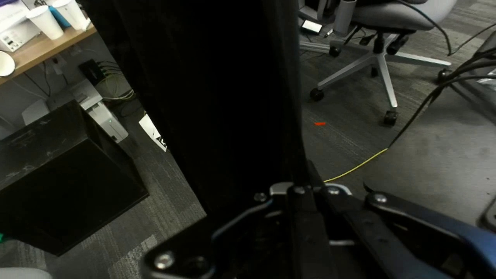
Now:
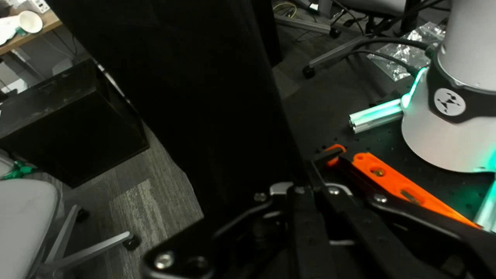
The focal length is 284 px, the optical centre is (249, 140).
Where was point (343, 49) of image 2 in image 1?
[352, 68]
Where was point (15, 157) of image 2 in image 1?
out of view
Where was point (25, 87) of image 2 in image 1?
out of view
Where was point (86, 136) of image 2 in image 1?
[76, 192]
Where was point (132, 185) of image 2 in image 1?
[134, 244]
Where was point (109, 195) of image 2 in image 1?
[107, 260]
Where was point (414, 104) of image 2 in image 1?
out of view
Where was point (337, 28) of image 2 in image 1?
[337, 46]
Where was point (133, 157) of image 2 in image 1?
[130, 208]
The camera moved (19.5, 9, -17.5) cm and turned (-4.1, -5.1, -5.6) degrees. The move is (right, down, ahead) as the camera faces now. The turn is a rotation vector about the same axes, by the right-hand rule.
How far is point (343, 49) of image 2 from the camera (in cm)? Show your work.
In image 1: (352, 68)
Lens distortion: small
With the camera's turn undone = (352, 68) rotated by (4.1, 5.1, 5.6) degrees = (392, 55)
Shift in x = 392 - 343 = 49 px
Pixels from centre = 392 - 249 = 143 px
Depth = (focal length * move right - pixels from centre * move ahead) / shift = (284 * 19.5 - 143 * (-17.5)) / 49 = (5538 - (-2502.5)) / 49 = 8040.5 / 49 = 164.1 cm
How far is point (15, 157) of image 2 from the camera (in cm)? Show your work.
In image 1: out of view, so can't triangulate
Depth by eye: about 194.8 cm
